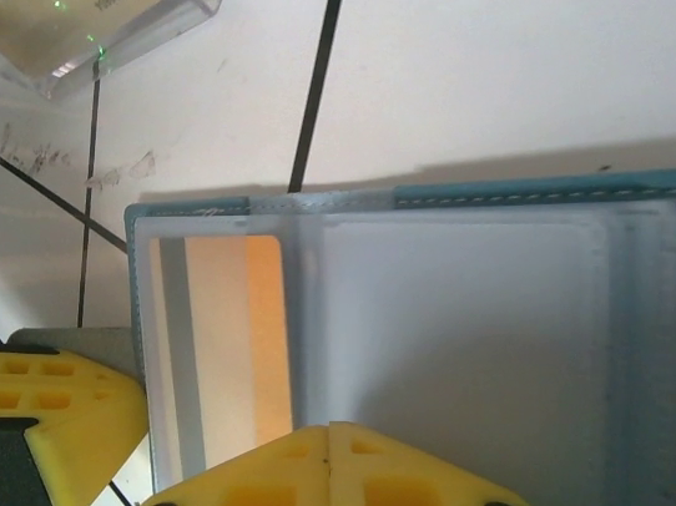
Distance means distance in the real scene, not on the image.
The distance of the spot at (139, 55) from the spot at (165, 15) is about 23 millimetres.
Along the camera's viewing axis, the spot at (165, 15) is 133 millimetres out.
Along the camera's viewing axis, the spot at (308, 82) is 110 millimetres out.
